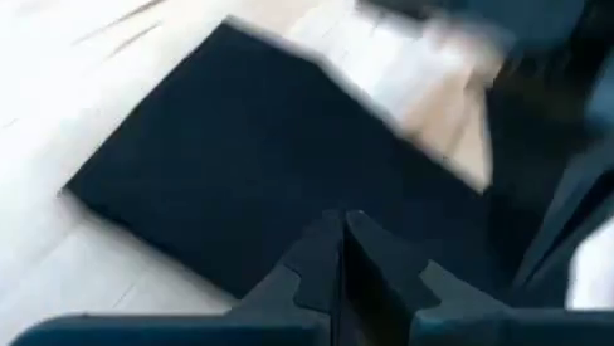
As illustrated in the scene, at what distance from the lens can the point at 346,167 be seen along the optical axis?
212 mm

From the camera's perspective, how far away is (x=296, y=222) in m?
0.186

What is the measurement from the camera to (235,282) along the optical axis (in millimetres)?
164

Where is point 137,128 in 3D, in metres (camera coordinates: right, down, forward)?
(-0.071, -0.019, 0.170)

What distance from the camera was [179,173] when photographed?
6.70 inches

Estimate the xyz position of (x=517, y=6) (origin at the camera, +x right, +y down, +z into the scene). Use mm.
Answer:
(49, -38, 93)

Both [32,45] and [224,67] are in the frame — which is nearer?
[32,45]

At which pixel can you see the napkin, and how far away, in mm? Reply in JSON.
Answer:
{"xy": [239, 170], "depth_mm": 183}

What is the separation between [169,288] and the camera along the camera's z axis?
0.155 metres

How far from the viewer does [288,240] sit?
18.1cm

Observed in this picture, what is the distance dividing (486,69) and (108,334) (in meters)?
0.352

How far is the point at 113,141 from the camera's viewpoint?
16.3 centimetres

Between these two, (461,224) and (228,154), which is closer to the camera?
(228,154)

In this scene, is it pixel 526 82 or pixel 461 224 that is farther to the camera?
pixel 461 224

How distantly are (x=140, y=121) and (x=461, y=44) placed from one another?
0.861ft

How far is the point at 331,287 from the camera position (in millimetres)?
65

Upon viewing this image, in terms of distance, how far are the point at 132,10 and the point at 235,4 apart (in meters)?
0.058
